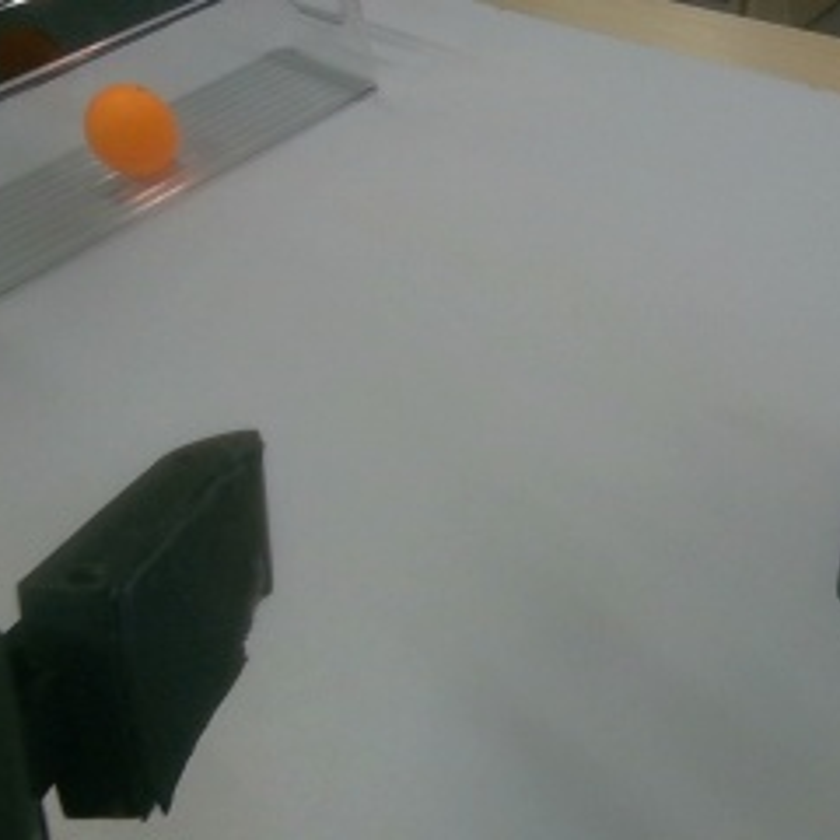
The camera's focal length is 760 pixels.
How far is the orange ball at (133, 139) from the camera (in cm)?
33.4
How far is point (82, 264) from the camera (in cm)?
33.0
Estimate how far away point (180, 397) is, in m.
0.269
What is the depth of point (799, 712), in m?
0.177
